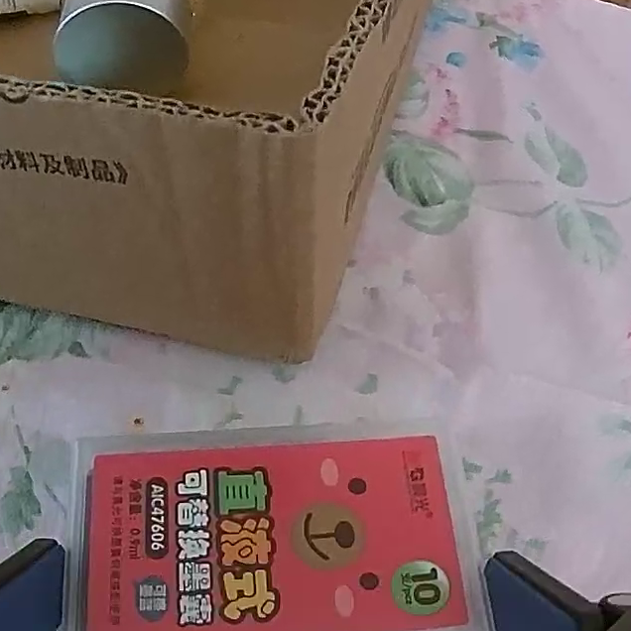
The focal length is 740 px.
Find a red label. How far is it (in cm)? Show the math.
Pixel: (294, 543)
Opposite edges: (86, 555), (455, 533)
Size in pixels = sqrt((455 - 86)^2 + (555 - 533)^2) = 370 px
Real size ≈ 7.0 cm
Depth = focal length * real size / size in pixels = 740 * 7.0 / 370 = 14.0 cm
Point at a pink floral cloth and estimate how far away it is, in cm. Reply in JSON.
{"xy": [630, 260], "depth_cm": 20.1}
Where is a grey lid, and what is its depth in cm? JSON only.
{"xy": [123, 28], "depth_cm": 18.1}
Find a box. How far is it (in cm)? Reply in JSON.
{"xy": [205, 215], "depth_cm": 13.6}
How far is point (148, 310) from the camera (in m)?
0.171
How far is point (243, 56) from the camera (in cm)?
22.9
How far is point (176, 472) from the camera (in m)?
0.143
